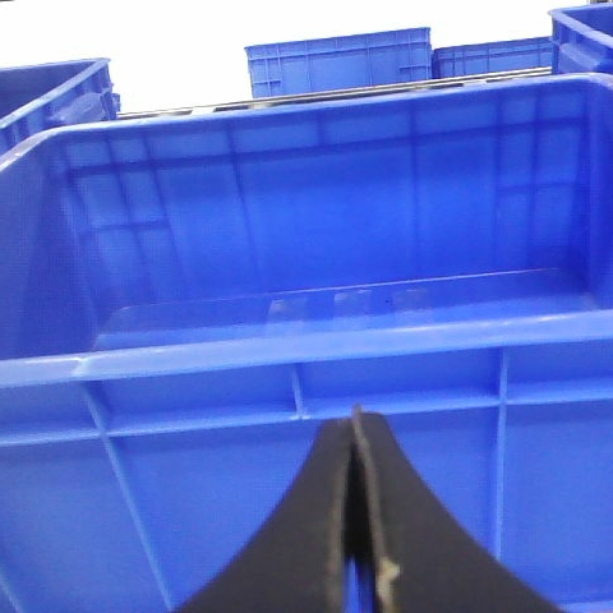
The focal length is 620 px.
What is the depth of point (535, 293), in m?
0.50
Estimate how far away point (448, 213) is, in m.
0.50
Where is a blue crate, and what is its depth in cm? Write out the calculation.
Position in the image: (379, 58)
Edge pixels: (249, 72), (431, 53)
Size in the image = sqrt((431 - 249)**2 + (72 - 53)**2) = 183 px
Actual size ~ 39.1 cm
Distance from the camera = focal length * actual size / size in the image = 620 * 39.1 / 183 = 132.5 cm
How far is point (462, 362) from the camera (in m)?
0.20
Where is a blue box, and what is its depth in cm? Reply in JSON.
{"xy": [521, 54], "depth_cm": 160.6}
